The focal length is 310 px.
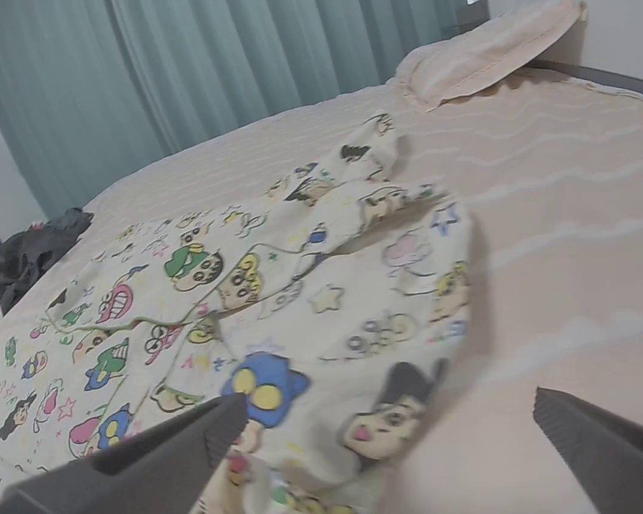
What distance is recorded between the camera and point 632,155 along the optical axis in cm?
20.2

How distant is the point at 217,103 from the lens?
1.548 meters

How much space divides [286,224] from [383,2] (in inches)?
58.70

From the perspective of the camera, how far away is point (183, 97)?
1.547m

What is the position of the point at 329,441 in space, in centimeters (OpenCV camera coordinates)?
(0.1, 7.1, 11.1)

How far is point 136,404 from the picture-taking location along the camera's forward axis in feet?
0.622

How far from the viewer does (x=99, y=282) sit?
0.411 meters

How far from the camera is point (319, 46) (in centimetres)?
132.9

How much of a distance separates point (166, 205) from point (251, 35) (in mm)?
1196

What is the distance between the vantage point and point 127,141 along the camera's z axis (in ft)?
5.622

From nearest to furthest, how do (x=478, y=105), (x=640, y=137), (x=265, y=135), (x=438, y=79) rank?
1. (x=640, y=137)
2. (x=478, y=105)
3. (x=438, y=79)
4. (x=265, y=135)

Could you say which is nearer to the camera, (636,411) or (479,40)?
(636,411)

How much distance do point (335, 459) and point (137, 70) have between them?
6.713 feet

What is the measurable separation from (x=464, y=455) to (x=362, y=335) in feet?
0.226

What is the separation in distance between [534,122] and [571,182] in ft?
0.604

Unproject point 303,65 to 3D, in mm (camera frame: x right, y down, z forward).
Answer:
(-119, -931, 1395)

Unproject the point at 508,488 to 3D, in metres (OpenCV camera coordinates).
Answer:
(0.062, 0.084, 0.083)

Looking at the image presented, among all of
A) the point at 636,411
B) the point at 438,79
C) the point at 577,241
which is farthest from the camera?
the point at 438,79

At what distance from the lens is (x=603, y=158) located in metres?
0.215

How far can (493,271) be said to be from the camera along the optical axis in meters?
0.173

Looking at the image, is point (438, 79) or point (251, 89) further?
point (251, 89)

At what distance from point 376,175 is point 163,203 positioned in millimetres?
509

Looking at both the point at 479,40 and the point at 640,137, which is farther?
the point at 479,40
